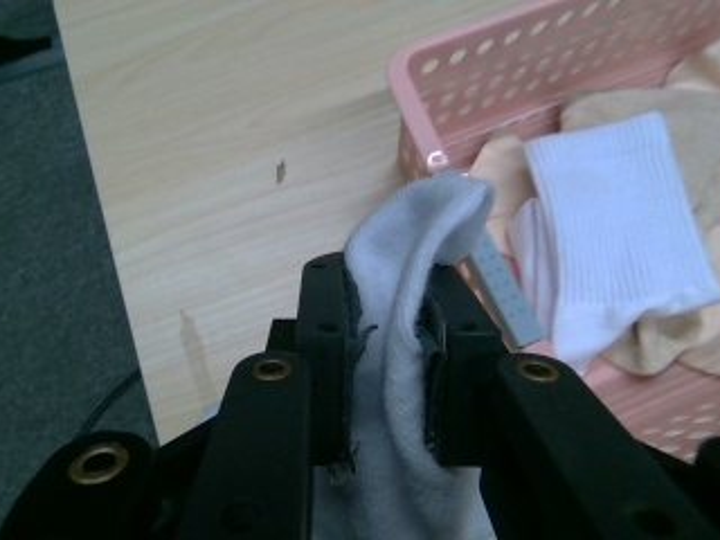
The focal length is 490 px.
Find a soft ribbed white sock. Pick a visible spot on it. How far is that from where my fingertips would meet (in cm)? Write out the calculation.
Where the fingertips would meet: pixel (374, 302), depth: about 11.4 cm
Soft ribbed white sock: pixel (626, 262), depth: about 23.8 cm
Ahead = object depth - fingertip depth = 23.8 - 11.4 = 12.4 cm
Right of the fingertips: about 13.4 cm
Down from the fingertips: about -1.2 cm
Distance = sqrt(ahead^2 + right^2 + down^2) = sqrt(12.4^2 + 13.4^2 + (-1.2)^2) = 18.3 cm
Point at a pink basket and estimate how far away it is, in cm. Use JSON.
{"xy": [482, 79], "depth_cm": 26.6}
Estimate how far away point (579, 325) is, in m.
0.238
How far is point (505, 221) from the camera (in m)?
0.279
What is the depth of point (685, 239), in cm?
23.7
